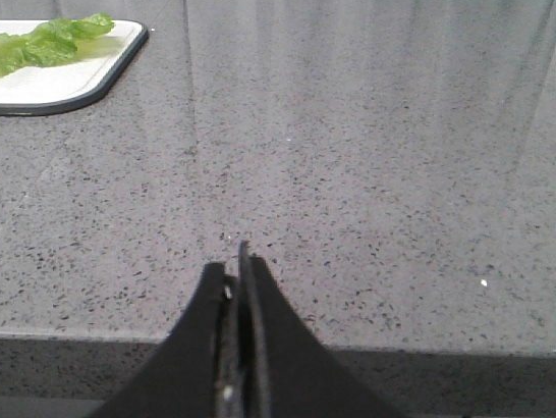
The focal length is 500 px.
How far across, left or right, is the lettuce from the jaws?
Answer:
Left: 7.1 inches
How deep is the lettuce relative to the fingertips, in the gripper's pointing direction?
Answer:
14.2 inches
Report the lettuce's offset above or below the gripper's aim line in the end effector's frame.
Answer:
Up: 0.4 inches
